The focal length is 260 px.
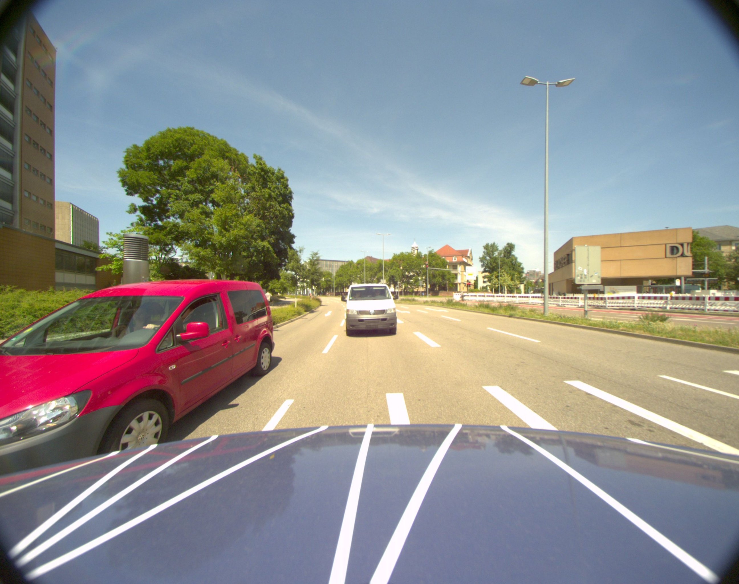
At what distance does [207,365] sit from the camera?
3279 mm

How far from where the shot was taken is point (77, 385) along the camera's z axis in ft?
6.92

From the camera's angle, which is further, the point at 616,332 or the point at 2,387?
the point at 616,332

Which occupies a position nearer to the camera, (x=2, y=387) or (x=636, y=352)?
(x=2, y=387)

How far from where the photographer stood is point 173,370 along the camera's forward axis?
2761mm

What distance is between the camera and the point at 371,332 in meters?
11.0

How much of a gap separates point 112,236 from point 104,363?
18727 millimetres

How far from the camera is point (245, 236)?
8968mm

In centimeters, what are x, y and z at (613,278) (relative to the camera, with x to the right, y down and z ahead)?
(2758, -185, 2953)

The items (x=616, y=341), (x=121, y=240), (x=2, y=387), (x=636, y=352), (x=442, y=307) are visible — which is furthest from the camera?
(x=442, y=307)

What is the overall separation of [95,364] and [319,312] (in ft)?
67.4

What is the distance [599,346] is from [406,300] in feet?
98.5

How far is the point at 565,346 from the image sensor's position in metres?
7.43

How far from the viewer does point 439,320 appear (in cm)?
1477

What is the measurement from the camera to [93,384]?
215 centimetres

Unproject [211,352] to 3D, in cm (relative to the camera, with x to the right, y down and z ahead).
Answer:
(-210, 76, 342)

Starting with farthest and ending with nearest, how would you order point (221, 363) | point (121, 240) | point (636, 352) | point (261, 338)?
point (121, 240)
point (636, 352)
point (261, 338)
point (221, 363)

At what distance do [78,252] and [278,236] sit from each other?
1803 cm

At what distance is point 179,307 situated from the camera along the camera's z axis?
315 cm

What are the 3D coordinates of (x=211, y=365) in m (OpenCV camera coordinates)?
(-2.06, 0.91, 3.34)

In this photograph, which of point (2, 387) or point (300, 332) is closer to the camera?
point (2, 387)

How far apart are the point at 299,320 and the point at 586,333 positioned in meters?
14.5

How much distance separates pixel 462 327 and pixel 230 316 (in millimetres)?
9863
